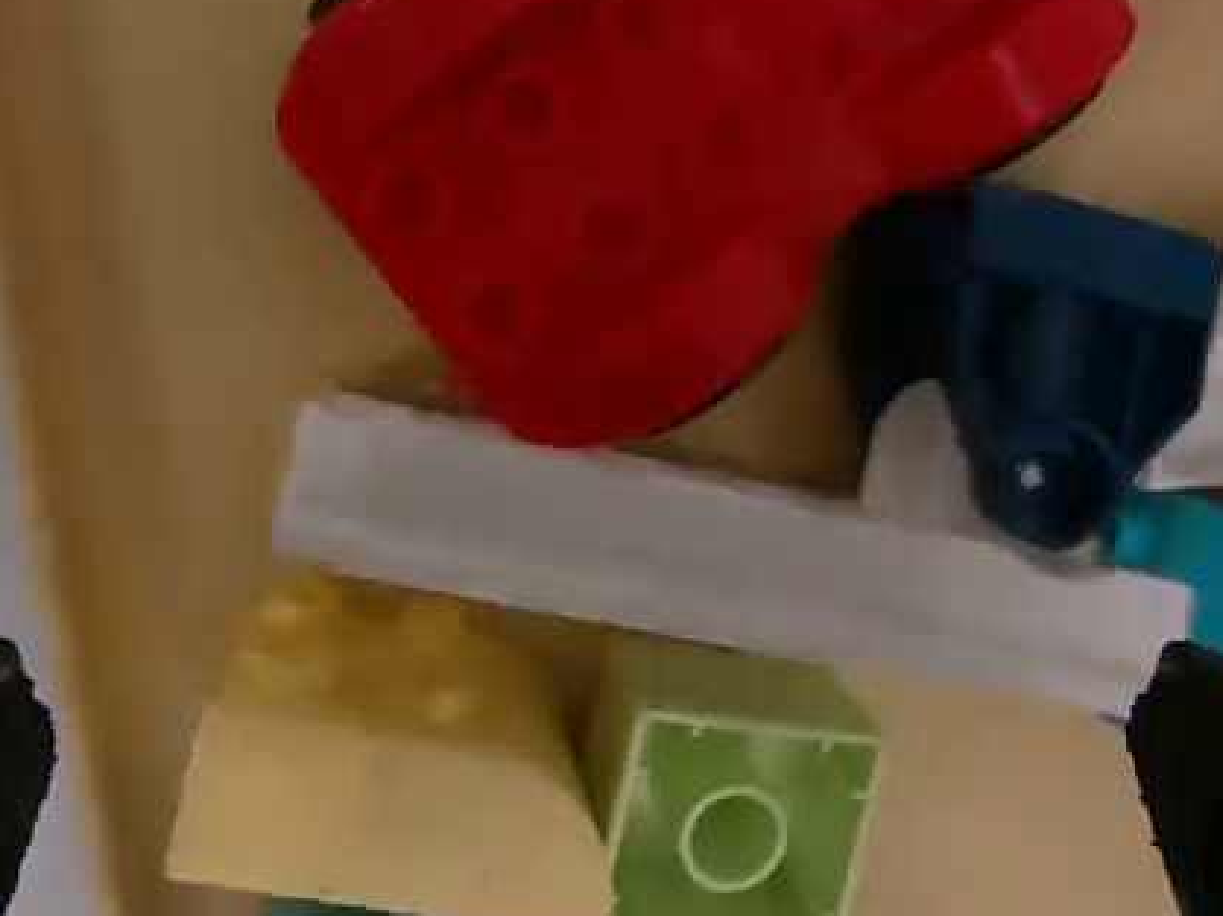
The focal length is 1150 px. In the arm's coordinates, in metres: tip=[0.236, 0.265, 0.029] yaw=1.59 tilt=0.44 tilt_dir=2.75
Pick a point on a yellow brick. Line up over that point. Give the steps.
Yellow brick: pixel (393, 768)
Spot straight below the gripper: (524, 582)
Gap right in the picture ≈ -0.015 m
Gap up in the picture ≈ -0.017 m
Picture right, in the arm's axes = (cos(yaw), sin(yaw)) = (cos(1.59), sin(1.59)) = (-0.019, 1.000)
Picture up, in the arm's axes = (-sin(yaw), cos(yaw)) = (-1.000, -0.019)
Move = gap right × picture right + gap up × picture up = -0.015 × (-0.019, 1.000) + (-0.017) × (-1.000, -0.019) = (0.017, -0.015) m
New position = tip + move = (0.236, 0.265) + (0.017, -0.015) = (0.253, 0.250) m
Distance to move = √(0.017² + (-0.015)²) = 0.023 m
Lined up before the move (within 0.02 m)? 0.023 ≥ 0.02, so no
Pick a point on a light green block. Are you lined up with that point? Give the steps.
Light green block: pixel (735, 806)
Spot straight below the gripper: (524, 582)
Gap right in the picture ≈ 0.025 m
Gap up in the picture ≈ -0.030 m
Picture right, in the arm's axes = (cos(yaw), sin(yaw)) = (cos(1.59), sin(1.59)) = (-0.019, 1.000)
Picture up, in the arm's axes = (-sin(yaw), cos(yaw)) = (-1.000, -0.019)
Move = gap right × picture right + gap up × picture up = 0.025 × (-0.019, 1.000) + (-0.030) × (-1.000, -0.019) = (0.030, 0.026) m
New position = tip + move = (0.236, 0.265) + (0.030, 0.026) = (0.266, 0.291) m
Distance to move = √(0.030² + 0.026²) = 0.040 m
Lined up (within 0.02 m)? 0.040 ≥ 0.02, so no
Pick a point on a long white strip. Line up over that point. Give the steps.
Long white strip: pixel (712, 560)
Spot straight below the gripper: (524, 582)
Gap right in the picture ≈ 0.021 m
Gap up in the picture ≈ 0.002 m
Picture right, in the arm's axes = (cos(yaw), sin(yaw)) = (cos(1.59), sin(1.59)) = (-0.019, 1.000)
Picture up, in the arm's axes = (-sin(yaw), cos(yaw)) = (-1.000, -0.019)
Move = gap right × picture right + gap up × picture up = 0.021 × (-0.019, 1.000) + 0.002 × (-1.000, -0.019) = (-0.002, 0.021) m
New position = tip + move = (0.236, 0.265) + (-0.002, 0.021) = (0.234, 0.286) m
Distance to move = √((-0.002)² + 0.021²) = 0.021 m
Lined up before the move (within 0.02 m)? 0.021 ≥ 0.02, so no
